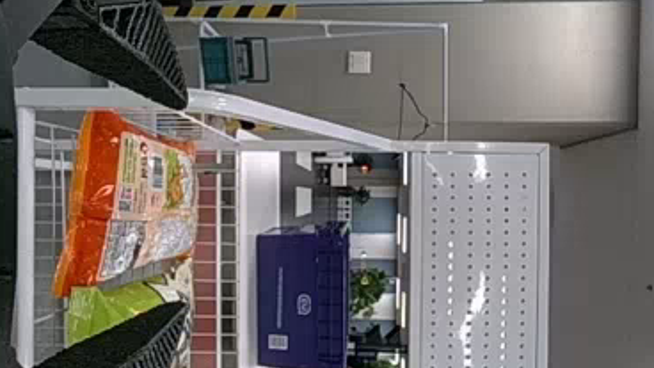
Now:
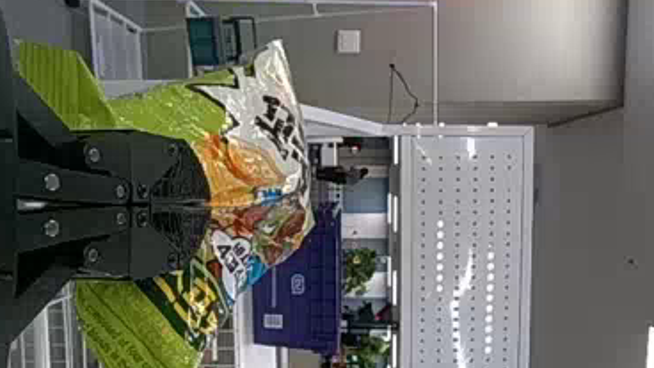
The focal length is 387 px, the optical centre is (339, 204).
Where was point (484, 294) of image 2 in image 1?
[498, 319]
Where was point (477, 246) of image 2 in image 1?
[490, 267]
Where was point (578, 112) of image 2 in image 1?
[591, 134]
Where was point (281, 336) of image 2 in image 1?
[286, 358]
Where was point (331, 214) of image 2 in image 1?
[339, 233]
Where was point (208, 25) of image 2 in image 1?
[222, 45]
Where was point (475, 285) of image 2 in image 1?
[488, 309]
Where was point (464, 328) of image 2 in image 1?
[477, 355]
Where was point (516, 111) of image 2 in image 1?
[527, 131]
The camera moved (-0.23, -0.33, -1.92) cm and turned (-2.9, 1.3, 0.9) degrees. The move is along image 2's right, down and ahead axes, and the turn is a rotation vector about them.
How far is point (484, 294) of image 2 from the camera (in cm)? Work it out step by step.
Match in image 1: (498, 319)
Lens distortion: small
Corrected for the turn = (498, 319) rotated by (2.9, -1.3, -0.9) degrees = (487, 295)
Parallax in x = 487 - 484 = 3 px, too small to triangulate
Estimated depth ≈ 57.5 cm
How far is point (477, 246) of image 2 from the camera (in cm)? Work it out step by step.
Match in image 1: (490, 267)
Lens distortion: small
Corrected for the turn = (490, 267) rotated by (2.9, -1.3, -0.9) degrees = (480, 244)
Parallax in x = 480 - 477 = 3 px, too small to triangulate
Estimated depth ≈ 56.5 cm
